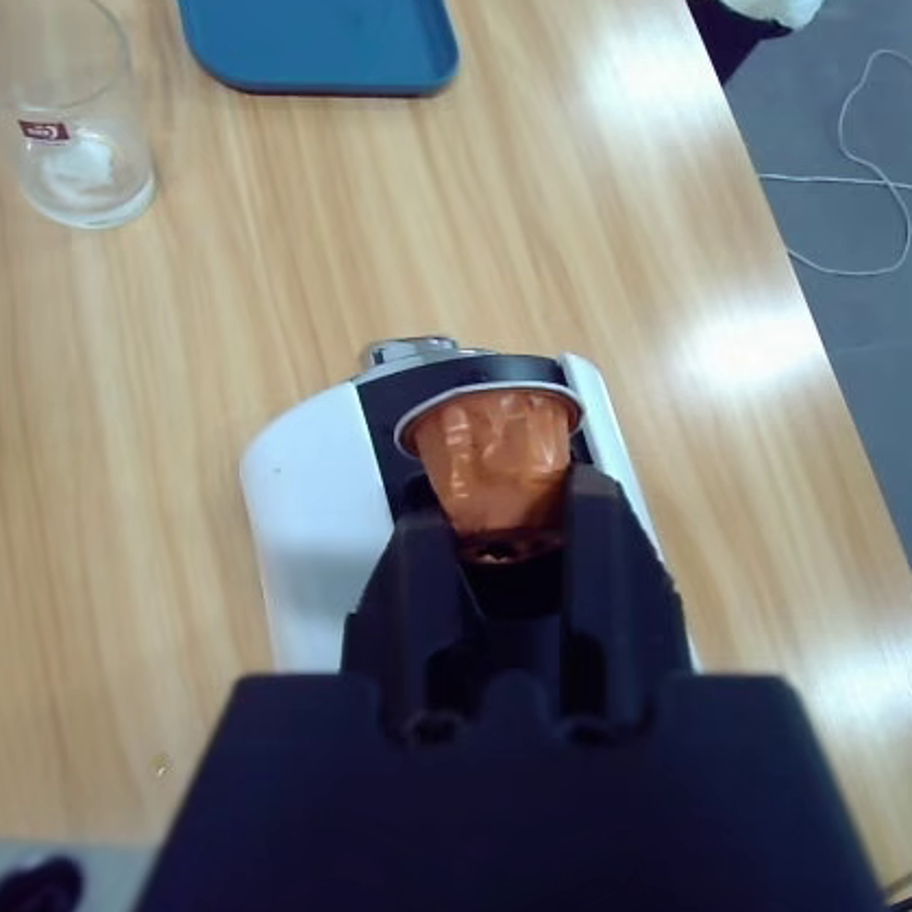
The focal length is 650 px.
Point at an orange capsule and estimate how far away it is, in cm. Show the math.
Position in the image: (497, 456)
Edge pixels: (489, 390), (489, 564)
Size in pixels = 564 - 390 = 174 px
Physical size: about 3.0 cm
Depth = focal length * physical size / size in pixels = 650 * 3.0 / 174 = 11.2 cm
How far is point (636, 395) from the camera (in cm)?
41.8
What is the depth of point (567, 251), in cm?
42.8
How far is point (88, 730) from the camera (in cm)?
28.7
